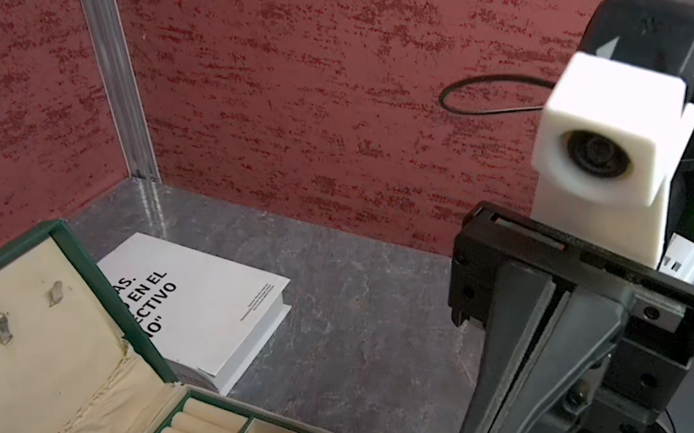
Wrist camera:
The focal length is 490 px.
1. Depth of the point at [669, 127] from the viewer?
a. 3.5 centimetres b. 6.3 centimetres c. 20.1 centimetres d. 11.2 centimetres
d
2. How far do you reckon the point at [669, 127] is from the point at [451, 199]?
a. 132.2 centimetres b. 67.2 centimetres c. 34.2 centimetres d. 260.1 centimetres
b
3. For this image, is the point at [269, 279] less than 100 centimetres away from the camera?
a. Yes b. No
a
